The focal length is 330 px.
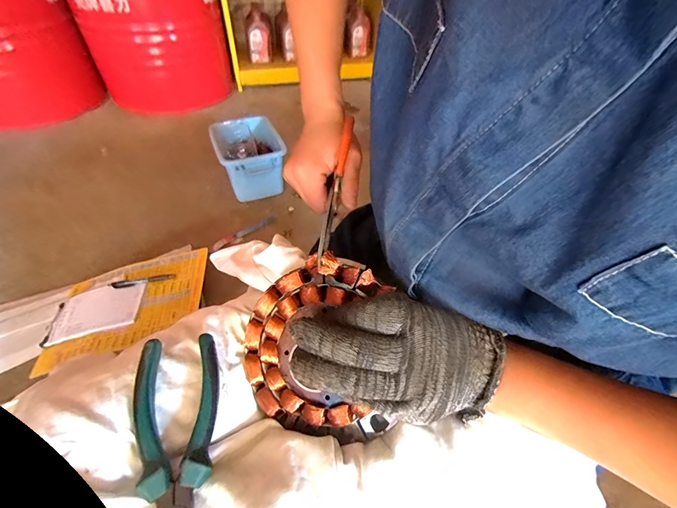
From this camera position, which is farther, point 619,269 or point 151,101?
point 151,101

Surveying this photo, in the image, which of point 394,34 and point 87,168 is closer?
point 394,34

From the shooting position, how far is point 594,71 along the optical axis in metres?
0.132

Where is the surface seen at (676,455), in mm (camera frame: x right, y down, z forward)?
(189, 113, 184)

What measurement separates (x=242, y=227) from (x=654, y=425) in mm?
903

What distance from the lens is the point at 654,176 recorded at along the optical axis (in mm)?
122

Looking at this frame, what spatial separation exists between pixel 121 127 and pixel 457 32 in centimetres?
146.3

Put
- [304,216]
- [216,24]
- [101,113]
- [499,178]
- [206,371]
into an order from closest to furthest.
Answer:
1. [499,178]
2. [206,371]
3. [304,216]
4. [101,113]
5. [216,24]

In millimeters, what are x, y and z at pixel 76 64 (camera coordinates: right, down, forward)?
(-1040, -750, 1301)

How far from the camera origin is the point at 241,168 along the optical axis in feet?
3.072

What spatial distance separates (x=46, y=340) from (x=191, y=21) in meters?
1.330

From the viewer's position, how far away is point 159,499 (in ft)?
0.674

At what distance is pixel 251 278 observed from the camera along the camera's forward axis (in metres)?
0.337

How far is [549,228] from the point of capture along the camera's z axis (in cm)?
16.5

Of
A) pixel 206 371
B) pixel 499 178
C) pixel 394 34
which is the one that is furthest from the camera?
pixel 206 371

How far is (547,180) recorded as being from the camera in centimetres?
16.1

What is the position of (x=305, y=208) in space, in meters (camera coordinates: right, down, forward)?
(-0.103, -0.141, 1.024)

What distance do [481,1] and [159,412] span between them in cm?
31.7

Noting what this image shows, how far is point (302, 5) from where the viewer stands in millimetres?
341

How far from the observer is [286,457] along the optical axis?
23.5 cm

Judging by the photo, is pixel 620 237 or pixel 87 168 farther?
pixel 87 168

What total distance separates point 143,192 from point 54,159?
355 millimetres

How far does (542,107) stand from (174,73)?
1.573m
